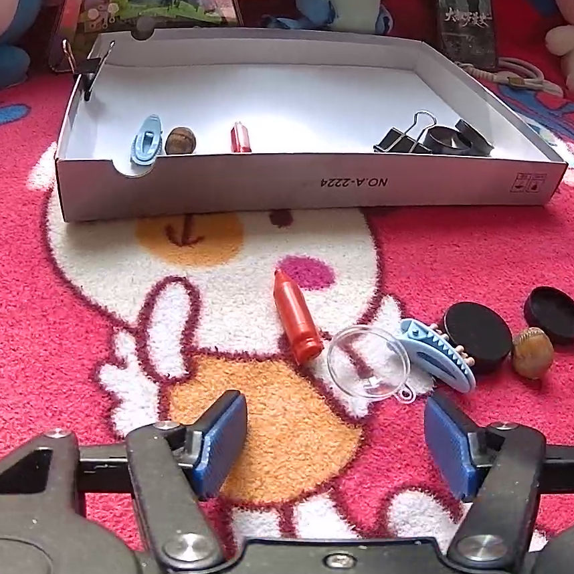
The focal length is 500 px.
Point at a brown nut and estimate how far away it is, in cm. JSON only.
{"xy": [534, 350], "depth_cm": 19.8}
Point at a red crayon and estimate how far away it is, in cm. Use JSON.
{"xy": [296, 317], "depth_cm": 19.0}
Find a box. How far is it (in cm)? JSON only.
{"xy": [314, 100], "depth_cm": 36.0}
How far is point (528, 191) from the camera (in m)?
0.299
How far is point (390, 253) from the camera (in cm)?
24.7
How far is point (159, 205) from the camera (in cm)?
22.4
